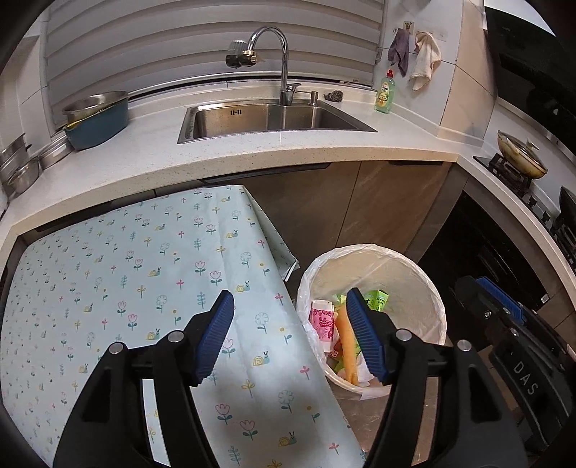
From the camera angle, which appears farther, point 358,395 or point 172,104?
point 172,104

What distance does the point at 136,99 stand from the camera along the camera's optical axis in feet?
2.092

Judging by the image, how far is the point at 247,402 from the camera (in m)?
0.176

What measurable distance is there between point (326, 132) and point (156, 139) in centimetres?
44.9

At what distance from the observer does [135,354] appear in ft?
0.207

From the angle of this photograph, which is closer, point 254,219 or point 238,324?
point 238,324

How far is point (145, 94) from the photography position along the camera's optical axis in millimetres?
651

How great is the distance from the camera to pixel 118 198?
366mm

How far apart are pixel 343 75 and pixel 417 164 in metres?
0.665

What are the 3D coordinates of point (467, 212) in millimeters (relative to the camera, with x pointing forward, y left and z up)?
(680, -721, 84)

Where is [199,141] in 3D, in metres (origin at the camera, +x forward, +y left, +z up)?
(0.446, 0.202, 0.210)

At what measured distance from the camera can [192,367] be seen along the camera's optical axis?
0.200 ft

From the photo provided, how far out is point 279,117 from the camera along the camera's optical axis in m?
0.812

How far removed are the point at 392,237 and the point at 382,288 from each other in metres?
0.570

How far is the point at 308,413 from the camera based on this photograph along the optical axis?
0.171 meters

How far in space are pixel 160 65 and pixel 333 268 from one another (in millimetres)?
979

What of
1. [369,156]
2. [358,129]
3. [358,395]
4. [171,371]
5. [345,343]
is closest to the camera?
[171,371]

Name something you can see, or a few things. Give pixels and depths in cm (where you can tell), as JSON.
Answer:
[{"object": "floral tablecloth", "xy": [143, 281], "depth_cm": 26.5}, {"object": "orange foam net", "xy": [347, 347]}, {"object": "steel sink", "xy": [266, 119], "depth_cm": 82.1}, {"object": "pink packet", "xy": [322, 320], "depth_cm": 35.7}, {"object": "white bin", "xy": [425, 288], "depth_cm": 32.3}]
